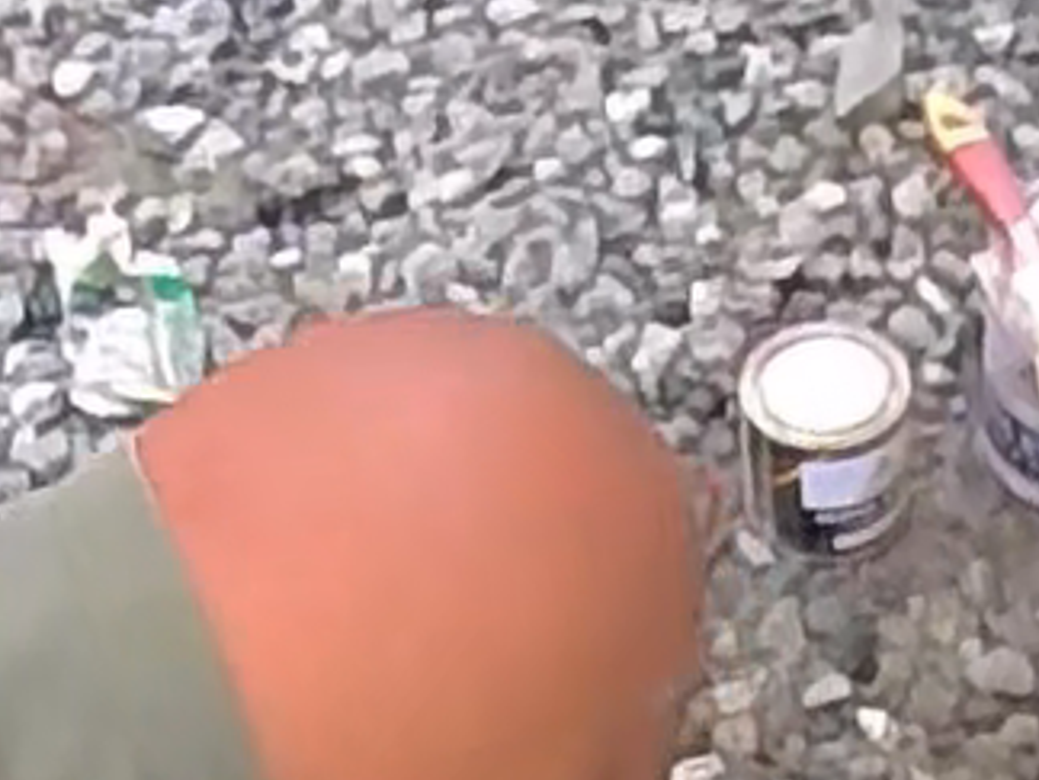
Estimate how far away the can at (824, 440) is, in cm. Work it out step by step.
Edge pixels: (824, 321), (824, 559)
Physical span ≈ 10.3 cm
Span in pixels = 559 − 321 = 238 px
Focal length ≈ 2310 px
Distance = focal length × physical span / span in pixels = 2310 × 10.3 / 238 = 100.0 cm
